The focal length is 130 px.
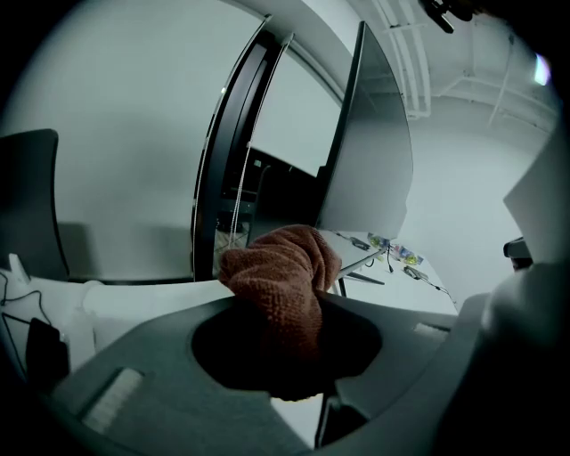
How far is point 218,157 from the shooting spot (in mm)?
429

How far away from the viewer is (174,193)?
1.053ft

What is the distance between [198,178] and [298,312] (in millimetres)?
444

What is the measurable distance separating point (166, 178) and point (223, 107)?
0.32 meters

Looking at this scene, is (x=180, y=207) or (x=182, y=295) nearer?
(x=182, y=295)

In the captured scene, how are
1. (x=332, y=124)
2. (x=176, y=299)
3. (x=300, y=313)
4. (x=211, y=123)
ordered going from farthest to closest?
(x=332, y=124), (x=211, y=123), (x=176, y=299), (x=300, y=313)

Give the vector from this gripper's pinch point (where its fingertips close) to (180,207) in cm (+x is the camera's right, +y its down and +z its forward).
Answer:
(-32.7, -10.8, 23.6)

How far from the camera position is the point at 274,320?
0.228ft

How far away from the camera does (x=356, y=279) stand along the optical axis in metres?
0.41

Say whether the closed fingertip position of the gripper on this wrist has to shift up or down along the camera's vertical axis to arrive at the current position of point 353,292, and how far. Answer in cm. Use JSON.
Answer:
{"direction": "down", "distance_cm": 13.2}

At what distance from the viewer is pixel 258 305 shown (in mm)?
75

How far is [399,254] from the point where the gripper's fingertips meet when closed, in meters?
1.10

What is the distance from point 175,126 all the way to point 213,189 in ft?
0.80

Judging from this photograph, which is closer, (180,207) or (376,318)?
(376,318)

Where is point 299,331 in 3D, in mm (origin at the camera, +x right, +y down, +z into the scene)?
(9, 63, 67)

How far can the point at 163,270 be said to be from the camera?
35.0 centimetres

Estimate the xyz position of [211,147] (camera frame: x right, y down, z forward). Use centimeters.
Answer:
(-25.8, -27.6, 39.7)

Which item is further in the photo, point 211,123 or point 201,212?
point 201,212

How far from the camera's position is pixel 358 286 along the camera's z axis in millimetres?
364

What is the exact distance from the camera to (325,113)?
63.0 cm

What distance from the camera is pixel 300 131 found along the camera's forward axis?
0.57 meters

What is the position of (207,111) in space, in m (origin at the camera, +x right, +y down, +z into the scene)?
(-0.231, -0.339, 0.292)

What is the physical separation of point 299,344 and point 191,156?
18.46 inches

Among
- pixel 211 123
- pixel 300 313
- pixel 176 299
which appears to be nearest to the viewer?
pixel 300 313

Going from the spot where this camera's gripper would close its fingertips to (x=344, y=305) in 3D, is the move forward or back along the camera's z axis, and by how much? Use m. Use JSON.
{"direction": "back", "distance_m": 0.038}

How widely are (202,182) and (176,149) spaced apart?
0.488 feet

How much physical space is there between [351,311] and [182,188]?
0.46 m
